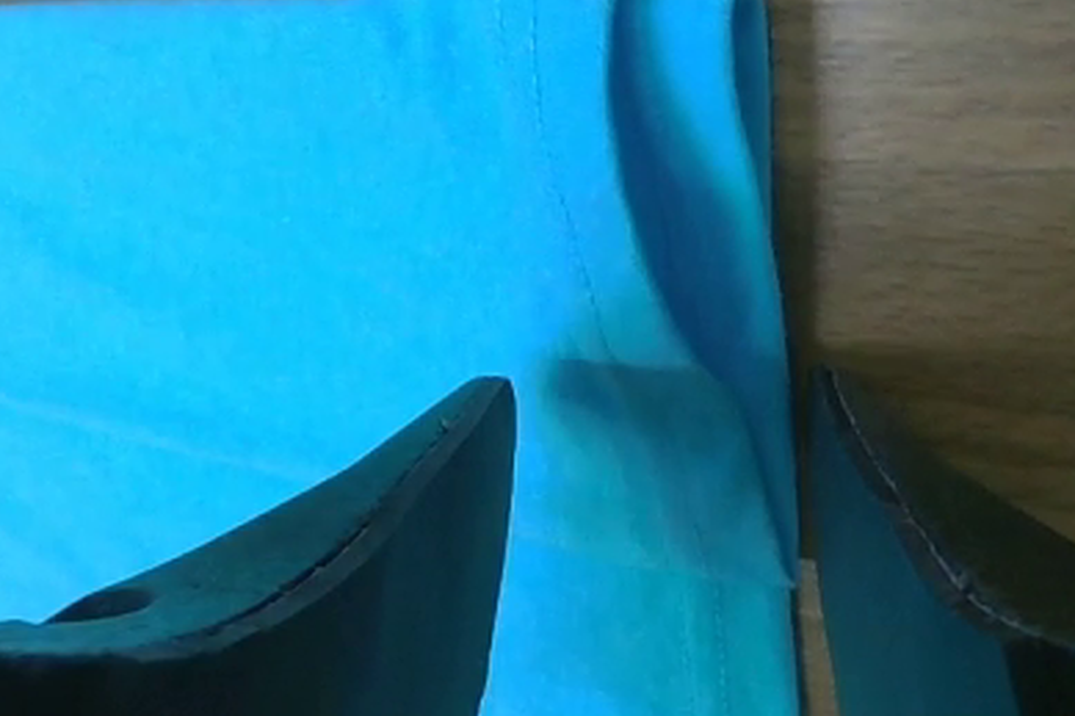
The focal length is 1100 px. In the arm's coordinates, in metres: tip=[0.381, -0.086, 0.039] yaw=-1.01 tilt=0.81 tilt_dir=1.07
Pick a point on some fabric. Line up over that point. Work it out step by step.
Fabric: at (147, 255)
Going straight down, the gripper lands at: (660, 395)
Gap right in the picture ≈ -0.113 m
Gap up in the picture ≈ 0.011 m
Picture right, in the arm's axes = (cos(yaw), sin(yaw)) = (cos(-1.01), sin(-1.01)) = (0.532, -0.847)
Picture up, in the arm's axes = (-sin(yaw), cos(yaw)) = (0.847, 0.532)
Move = gap right × picture right + gap up × picture up = -0.113 × (0.532, -0.847) + 0.011 × (0.847, 0.532) = (-0.051, 0.102) m
Goal = tip + move = (0.381, -0.086) + (-0.051, 0.102) = (0.330, 0.016) m
Distance to move = √((-0.051)² + 0.102²) = 0.114 m
Lined up before moving (within 0.02 m)? 0.114 ≥ 0.02, so no
